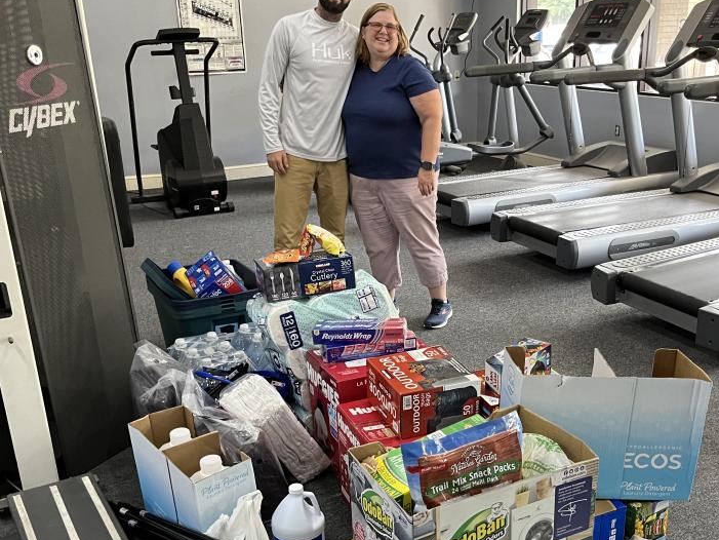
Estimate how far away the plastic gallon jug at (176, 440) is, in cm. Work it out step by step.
Endpoints: (159, 448), (192, 436)
Real size ≈ 10.6 cm
Apparent size = sqrt((192 - 159)^2 + (448 - 436)^2) = 35 px
Focal length ≈ 780 px
Depth = focal length * real size / apparent size = 780 * 10.6 / 35 = 236.2 cm
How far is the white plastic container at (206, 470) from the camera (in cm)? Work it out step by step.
Endpoints: (190, 477), (223, 462)
Real size ≈ 10.2 cm
Apparent size = sqrt((223 - 190)^2 + (477 - 462)^2) = 36 px
Depth = focal length * real size / apparent size = 780 * 10.2 / 36 = 221.0 cm
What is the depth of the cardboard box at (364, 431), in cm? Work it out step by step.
Endpoints: (347, 402), (347, 500)
Real size ≈ 31.6 cm
Apparent size = 500 - 402 = 98 px
Depth = focal length * real size / apparent size = 780 * 31.6 / 98 = 251.5 cm
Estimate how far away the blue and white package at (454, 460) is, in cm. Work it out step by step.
Endpoints: (406, 477), (522, 441)
Real size ≈ 24.9 cm
Apparent size = sqrt((522 - 406)^2 + (477 - 441)^2) = 121 px
Depth = focal length * real size / apparent size = 780 * 24.9 / 121 = 160.5 cm
